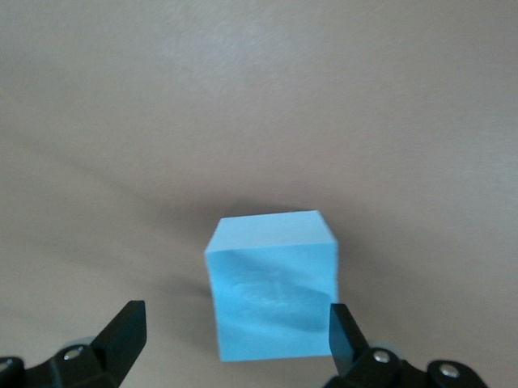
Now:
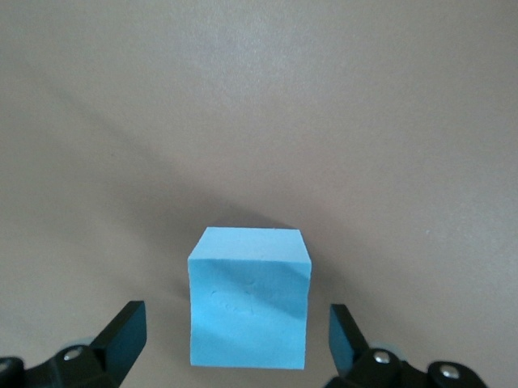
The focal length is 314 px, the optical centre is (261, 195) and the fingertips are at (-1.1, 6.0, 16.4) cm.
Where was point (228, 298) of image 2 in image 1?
[252, 288]
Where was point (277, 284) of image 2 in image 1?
[301, 268]
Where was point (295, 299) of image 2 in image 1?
[321, 282]
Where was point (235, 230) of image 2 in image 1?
[250, 219]
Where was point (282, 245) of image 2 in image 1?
[301, 228]
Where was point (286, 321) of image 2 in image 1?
[314, 306]
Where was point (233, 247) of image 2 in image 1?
[249, 235]
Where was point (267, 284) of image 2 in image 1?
[291, 269]
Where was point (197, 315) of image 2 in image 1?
[222, 308]
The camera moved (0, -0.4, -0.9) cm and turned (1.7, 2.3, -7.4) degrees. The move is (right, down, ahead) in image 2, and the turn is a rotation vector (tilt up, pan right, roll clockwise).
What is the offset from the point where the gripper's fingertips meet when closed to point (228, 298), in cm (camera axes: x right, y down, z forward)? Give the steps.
Match in image 1: (252, 288)
Lens distortion: small
Corrected for the turn = (252, 288) rotated by (-1.7, -2.3, 7.4) degrees = (227, 296)
Disparity in y = 296 - 298 = -2 px, too small to triangulate
Estimated depth ≈ 15.6 cm
Right of the camera = (x - centre x) * depth / focal length = (228 - 261) * 15.6 / 314 = -1.6 cm
Down from the camera = (y - centre y) * depth / focal length = (298 - 195) * 15.6 / 314 = 5.1 cm
From the fingertips = (right, down, depth) - fingertips = (-1.6, 5.1, 15.6) - (-1.1, 6.0, 16.4) = (-0.5, -0.9, -0.8) cm
Would closing now pinch that exact spot? yes
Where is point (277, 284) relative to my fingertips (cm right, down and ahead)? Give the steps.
Match in image 1: (301, 268)
Lens distortion: small
Corrected for the turn = (301, 268) rotated by (-1.7, -2.3, 7.4) degrees = (278, 281)
Disparity in y = 281 - 284 = -3 px, too small to triangulate
Estimated depth ≈ 15.5 cm
Right of the camera = (x - centre x) * depth / focal length = (277 - 261) * 15.5 / 314 = 0.8 cm
Down from the camera = (y - centre y) * depth / focal length = (284 - 195) * 15.5 / 314 = 4.4 cm
From the fingertips = (right, down, depth) - fingertips = (0.8, 4.4, 15.5) - (-1.1, 6.0, 16.4) = (1.9, -1.6, -0.9) cm
Would closing now pinch that exact spot? maybe
